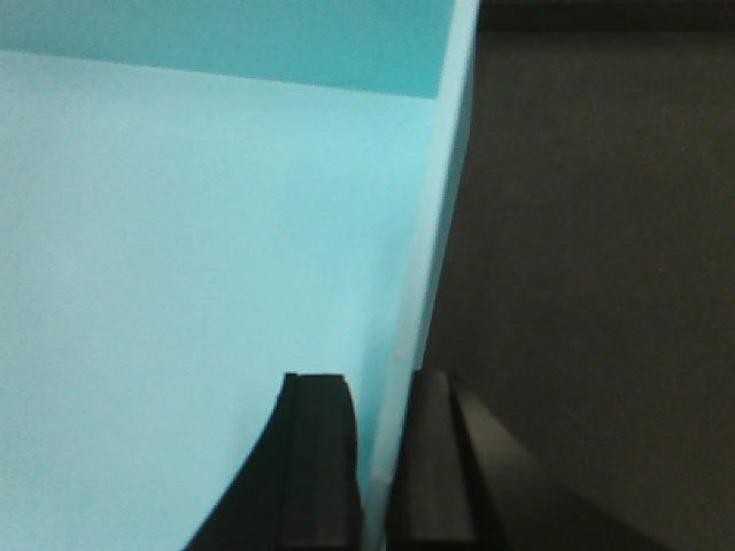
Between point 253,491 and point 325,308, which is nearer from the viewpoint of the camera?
point 253,491

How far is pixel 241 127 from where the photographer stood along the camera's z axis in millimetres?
226

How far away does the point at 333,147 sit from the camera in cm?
22.2

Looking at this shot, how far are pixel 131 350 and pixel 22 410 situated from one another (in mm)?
45

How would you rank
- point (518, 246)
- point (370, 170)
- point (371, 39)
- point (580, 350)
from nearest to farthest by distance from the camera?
1. point (371, 39)
2. point (370, 170)
3. point (580, 350)
4. point (518, 246)

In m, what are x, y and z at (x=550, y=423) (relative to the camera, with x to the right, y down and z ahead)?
(0.155, 0.140, 0.483)

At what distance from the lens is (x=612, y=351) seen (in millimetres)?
512

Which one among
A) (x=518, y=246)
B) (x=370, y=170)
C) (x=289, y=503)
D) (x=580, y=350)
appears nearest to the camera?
(x=289, y=503)

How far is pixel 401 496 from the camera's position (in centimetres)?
8.6

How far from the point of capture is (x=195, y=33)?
0.215 meters

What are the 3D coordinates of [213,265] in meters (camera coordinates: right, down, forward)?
(-0.059, 0.003, 0.216)

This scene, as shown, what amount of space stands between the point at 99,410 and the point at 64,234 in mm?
69

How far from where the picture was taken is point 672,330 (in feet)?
1.683

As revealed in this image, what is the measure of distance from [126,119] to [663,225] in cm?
52.6

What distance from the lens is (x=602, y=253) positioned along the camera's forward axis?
0.568 metres

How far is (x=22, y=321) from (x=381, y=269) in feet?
0.460

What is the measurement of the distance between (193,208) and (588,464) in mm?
377

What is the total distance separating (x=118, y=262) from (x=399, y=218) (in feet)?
0.357

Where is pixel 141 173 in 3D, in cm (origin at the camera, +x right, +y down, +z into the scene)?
(-8.9, -3.3, 22.5)

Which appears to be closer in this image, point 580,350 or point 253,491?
point 253,491

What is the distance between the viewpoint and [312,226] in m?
0.217

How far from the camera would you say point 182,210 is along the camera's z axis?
0.221 meters

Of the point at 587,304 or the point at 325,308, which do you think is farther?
the point at 587,304
